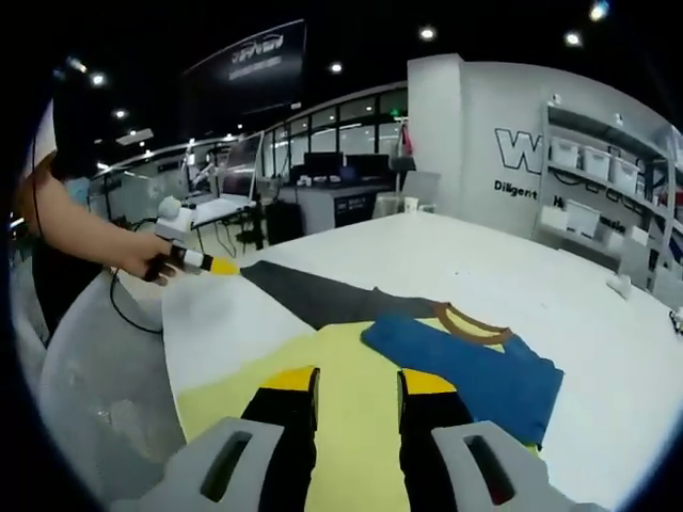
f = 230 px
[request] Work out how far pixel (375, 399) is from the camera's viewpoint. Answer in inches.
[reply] 8.8 in
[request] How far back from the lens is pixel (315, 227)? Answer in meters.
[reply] 2.544 m
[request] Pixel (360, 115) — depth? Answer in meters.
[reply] 3.617 m
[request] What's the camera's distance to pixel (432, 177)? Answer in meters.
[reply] 2.159 m
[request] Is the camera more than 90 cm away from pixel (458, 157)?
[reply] yes
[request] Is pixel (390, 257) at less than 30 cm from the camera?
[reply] no
